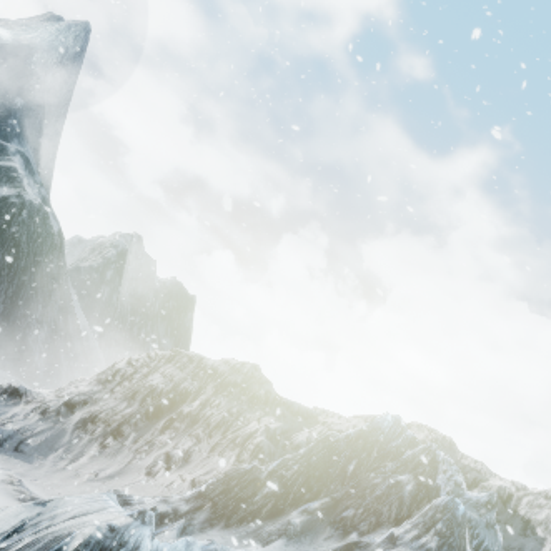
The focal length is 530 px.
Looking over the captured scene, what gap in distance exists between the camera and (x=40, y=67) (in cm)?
5951

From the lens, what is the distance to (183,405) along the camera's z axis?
1617 cm

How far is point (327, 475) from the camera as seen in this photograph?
37.8 ft

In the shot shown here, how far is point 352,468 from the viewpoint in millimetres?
11845

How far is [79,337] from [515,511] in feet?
118

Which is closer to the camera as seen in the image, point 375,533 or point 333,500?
point 375,533

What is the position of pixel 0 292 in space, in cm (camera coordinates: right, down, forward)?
(-1606, 142, 3493)

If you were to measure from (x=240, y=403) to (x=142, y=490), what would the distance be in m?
4.20

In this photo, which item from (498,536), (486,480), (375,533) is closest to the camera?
(375,533)

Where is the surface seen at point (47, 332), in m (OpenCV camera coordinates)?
(-14.42, 4.07, 36.99)

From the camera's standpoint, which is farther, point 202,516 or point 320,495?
point 320,495

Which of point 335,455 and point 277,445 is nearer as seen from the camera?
point 335,455

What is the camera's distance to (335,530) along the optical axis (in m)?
10.1

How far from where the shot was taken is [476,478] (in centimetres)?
1442

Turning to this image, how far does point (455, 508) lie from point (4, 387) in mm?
12439

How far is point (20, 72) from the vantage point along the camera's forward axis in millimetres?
56038

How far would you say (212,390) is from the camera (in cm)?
1669

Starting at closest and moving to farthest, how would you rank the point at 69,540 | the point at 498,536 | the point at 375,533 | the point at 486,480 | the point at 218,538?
the point at 69,540
the point at 218,538
the point at 375,533
the point at 498,536
the point at 486,480

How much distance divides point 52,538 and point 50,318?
3341 cm

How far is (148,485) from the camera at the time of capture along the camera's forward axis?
43.7ft

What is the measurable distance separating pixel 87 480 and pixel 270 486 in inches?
196

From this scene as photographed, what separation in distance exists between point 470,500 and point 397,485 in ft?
7.00

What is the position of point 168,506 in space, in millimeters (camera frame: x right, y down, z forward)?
(-2028, 4565, 10254)
